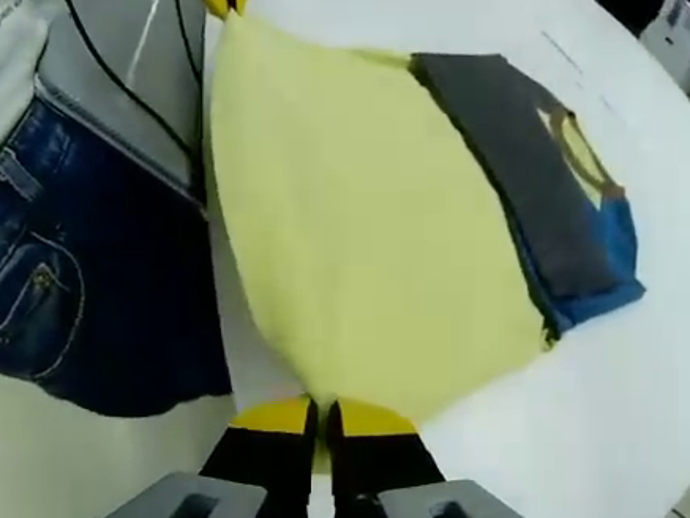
the spot at (363, 3) depth value - 39 centimetres
the spot at (493, 441) range from camera - 20 centimetres
range to the spot at (592, 142) - 29 centimetres
farther from camera (the spot at (400, 128) vs the spot at (326, 26)) - the spot at (326, 26)
